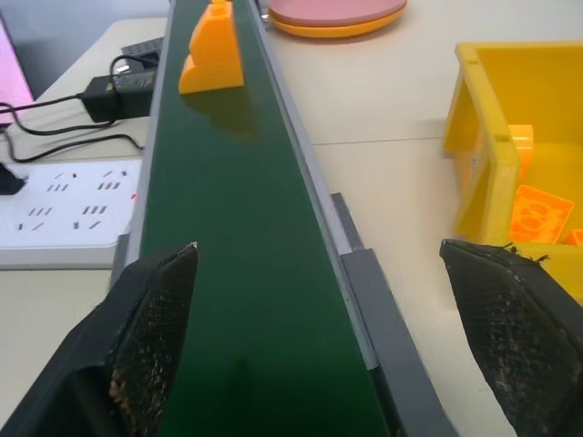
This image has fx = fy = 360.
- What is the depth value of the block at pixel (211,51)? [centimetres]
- 24.9cm
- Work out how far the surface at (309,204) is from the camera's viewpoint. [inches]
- 6.9in
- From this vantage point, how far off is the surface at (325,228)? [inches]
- 6.5in
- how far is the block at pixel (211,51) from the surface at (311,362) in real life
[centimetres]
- 21.7cm
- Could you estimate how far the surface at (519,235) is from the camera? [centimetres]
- 21.4cm
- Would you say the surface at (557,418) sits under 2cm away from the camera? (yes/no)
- No
